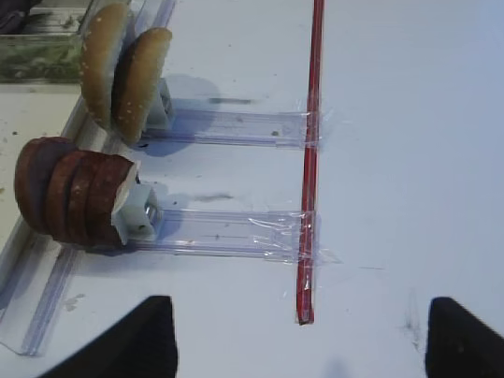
Sideways distance, fingertips to the patties at (70, 191)? Give it in centimetres. Roughly 14.2 cm left.
if the hand moves 30 cm straight ahead, does it still fall short of the patties at (70, 191)
Return a boolean. False
